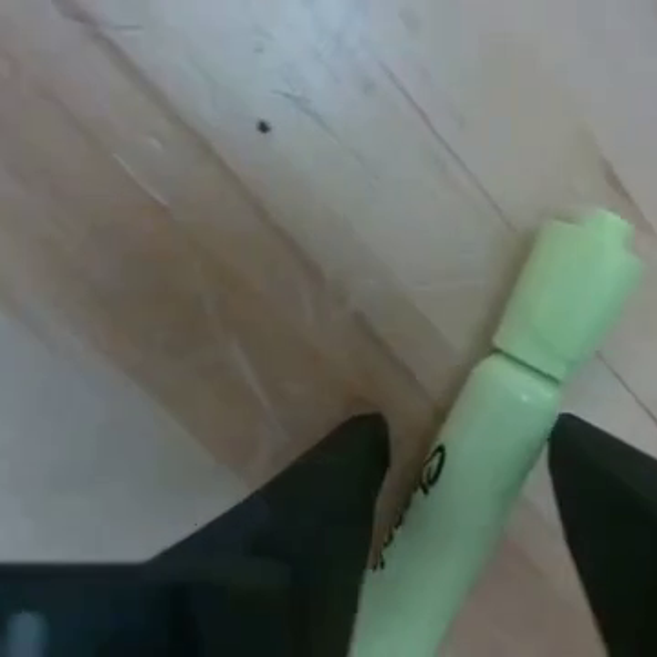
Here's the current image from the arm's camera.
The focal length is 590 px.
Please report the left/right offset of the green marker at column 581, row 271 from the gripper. right by 1.6 cm
